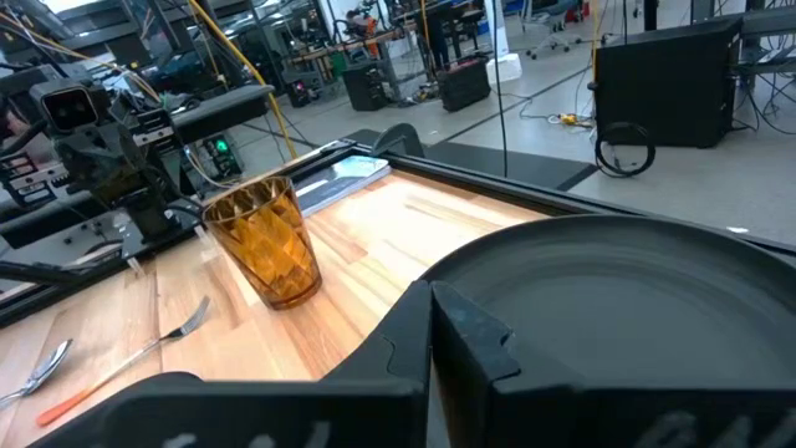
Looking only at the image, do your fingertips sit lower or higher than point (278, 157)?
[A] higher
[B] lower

[B]

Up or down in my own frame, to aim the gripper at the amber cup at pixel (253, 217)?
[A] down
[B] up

[A]

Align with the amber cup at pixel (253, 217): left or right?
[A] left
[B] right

[A]

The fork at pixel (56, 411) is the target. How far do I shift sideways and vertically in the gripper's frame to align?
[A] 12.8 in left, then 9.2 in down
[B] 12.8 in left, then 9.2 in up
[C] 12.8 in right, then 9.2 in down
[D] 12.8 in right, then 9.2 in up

[A]

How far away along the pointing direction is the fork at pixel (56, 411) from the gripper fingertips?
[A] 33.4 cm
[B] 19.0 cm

[B]

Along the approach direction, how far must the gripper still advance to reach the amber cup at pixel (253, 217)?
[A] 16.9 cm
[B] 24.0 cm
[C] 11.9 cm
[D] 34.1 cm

[B]

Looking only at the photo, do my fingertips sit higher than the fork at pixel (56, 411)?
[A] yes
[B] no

[A]

